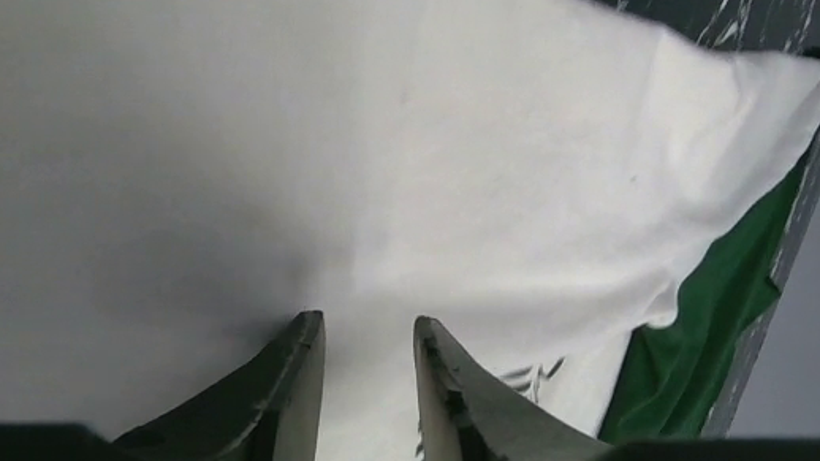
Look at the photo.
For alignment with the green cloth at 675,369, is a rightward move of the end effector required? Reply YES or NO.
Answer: YES
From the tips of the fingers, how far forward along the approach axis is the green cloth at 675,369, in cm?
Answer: The green cloth at 675,369 is 11.0 centimeters ahead.
